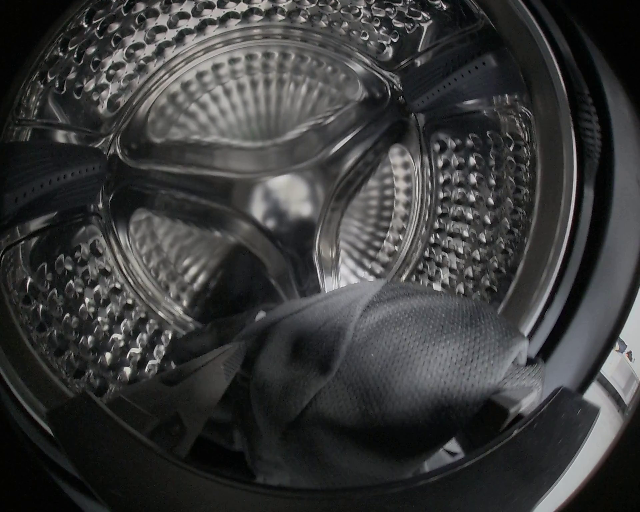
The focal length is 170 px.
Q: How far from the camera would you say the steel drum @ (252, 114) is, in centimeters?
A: 15.3cm
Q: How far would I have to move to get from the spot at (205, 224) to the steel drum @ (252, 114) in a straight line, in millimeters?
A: 137mm
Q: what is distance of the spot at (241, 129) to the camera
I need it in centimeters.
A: 15.4cm
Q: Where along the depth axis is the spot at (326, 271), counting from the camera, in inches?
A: 9.0in
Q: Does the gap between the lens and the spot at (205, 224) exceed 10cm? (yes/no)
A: yes
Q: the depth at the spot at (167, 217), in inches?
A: 6.5in
